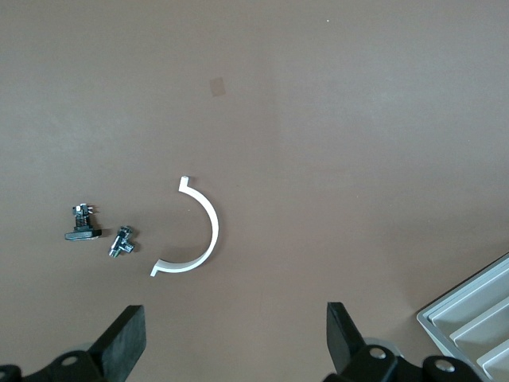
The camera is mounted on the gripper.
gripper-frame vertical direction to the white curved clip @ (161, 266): Down.
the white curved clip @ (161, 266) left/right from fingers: Left: 16.7 centimeters.
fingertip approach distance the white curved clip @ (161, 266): 39.9 centimeters.
